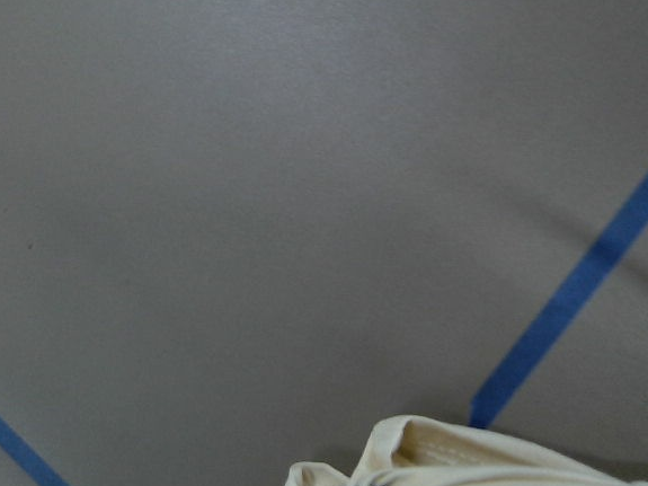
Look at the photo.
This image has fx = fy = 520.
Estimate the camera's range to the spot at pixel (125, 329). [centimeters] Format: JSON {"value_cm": 21.2}
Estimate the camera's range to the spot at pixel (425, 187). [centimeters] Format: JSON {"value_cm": 18.5}
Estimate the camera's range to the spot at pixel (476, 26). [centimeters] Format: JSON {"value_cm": 18.5}
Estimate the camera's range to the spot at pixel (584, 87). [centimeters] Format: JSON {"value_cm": 17.7}
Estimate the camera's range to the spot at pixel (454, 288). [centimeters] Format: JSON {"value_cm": 18.1}
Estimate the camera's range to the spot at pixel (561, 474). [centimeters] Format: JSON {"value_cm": 16.3}
